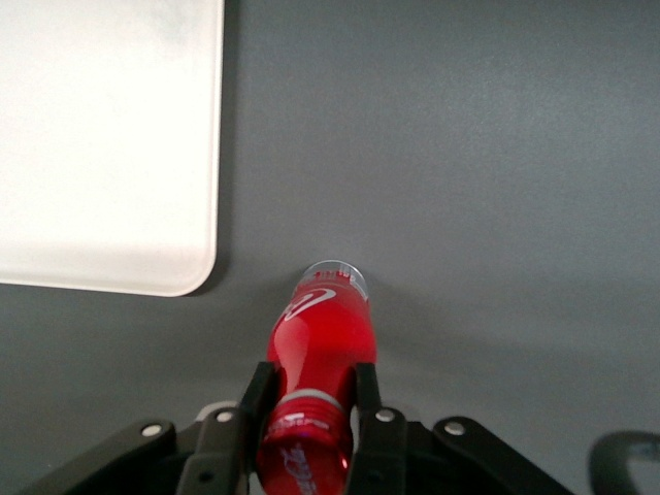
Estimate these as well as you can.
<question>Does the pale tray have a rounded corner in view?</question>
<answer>Yes, the pale tray has a rounded corner.</answer>
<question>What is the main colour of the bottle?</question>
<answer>Red</answer>
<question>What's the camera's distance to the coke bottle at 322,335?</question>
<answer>154 mm</answer>
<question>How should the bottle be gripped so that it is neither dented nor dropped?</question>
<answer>Firmly but gently</answer>
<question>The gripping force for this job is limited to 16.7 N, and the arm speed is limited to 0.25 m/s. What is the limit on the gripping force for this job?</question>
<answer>16.7 N</answer>
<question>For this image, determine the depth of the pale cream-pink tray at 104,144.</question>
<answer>271 mm</answer>
